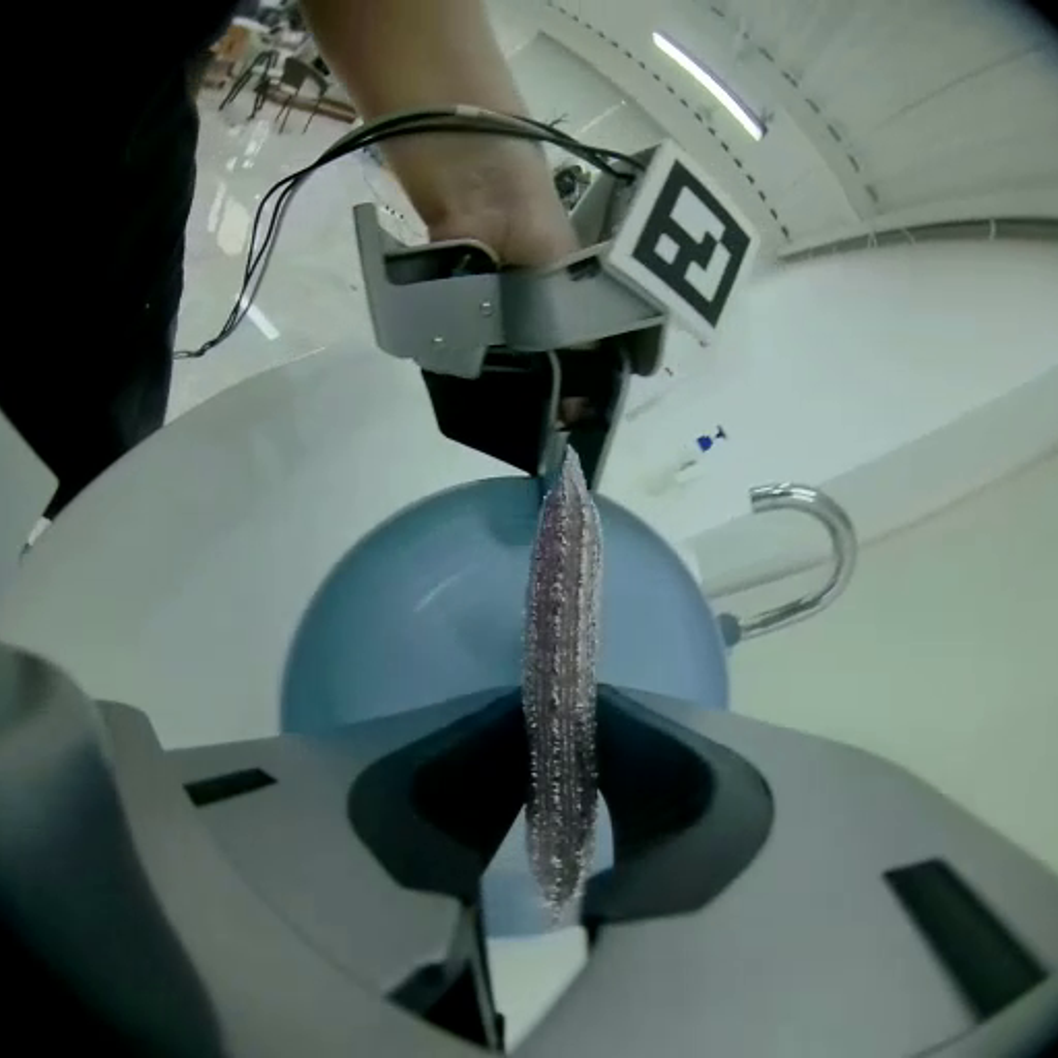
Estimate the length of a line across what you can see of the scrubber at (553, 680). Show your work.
Real span ≈ 2.1 cm
Edges: (522, 680), (595, 681)
Span in the image = √((595 − 522)² + (681 − 680)²) = 73 px
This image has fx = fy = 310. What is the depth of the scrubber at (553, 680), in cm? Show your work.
Depth = focal length × real span ÷ span in the image = 310 × 2.1 ÷ 73 = 8.9 cm
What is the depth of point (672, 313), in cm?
10.2
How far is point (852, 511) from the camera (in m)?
0.437
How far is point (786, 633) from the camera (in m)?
0.449
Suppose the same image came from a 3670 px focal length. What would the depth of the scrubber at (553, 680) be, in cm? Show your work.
Depth = focal length × real span ÷ span in the image = 3670 × 2.1 ÷ 73 = 105.6 cm
